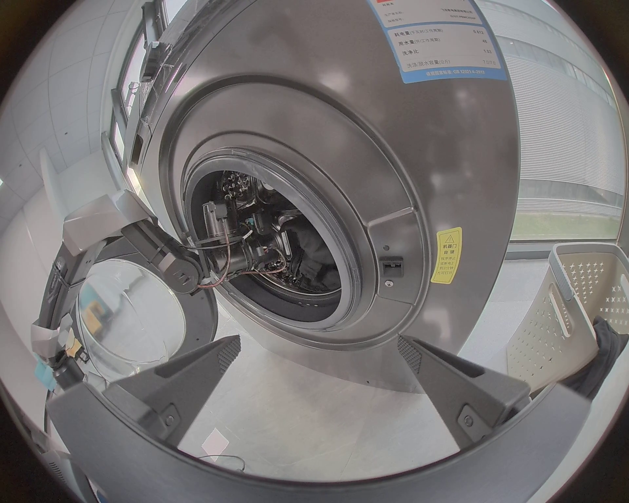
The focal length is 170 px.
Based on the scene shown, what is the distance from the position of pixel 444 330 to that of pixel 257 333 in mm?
518

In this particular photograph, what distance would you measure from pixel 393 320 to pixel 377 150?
0.19 meters

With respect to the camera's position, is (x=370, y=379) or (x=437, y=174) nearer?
(x=437, y=174)

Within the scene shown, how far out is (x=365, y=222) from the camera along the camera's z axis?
0.14 metres

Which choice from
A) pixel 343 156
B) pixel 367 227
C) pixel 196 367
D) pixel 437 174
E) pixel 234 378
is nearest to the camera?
pixel 196 367

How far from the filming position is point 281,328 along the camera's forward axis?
1.234ft

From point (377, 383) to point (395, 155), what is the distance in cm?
50.8

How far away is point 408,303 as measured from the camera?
0.541 feet

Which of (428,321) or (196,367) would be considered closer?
(196,367)

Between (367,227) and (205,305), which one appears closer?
(367,227)

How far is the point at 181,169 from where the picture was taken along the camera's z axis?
19.9cm

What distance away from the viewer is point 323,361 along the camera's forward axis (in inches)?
15.43

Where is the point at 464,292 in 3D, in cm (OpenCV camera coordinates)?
(13.7, 3.8, 12.2)

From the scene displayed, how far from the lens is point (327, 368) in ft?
1.41

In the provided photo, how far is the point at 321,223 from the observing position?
0.502 feet

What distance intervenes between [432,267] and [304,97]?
16.3cm

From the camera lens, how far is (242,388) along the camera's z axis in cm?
50.3

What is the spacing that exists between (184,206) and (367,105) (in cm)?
30.3

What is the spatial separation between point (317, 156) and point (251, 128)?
0.227 feet

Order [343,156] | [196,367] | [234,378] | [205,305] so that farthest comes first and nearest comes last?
[234,378] > [205,305] > [343,156] > [196,367]

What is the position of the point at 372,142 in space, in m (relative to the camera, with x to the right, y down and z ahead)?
(0.037, -0.070, 0.096)

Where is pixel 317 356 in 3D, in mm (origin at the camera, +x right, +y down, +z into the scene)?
(8, 261, 381)

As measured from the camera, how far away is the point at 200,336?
368 mm
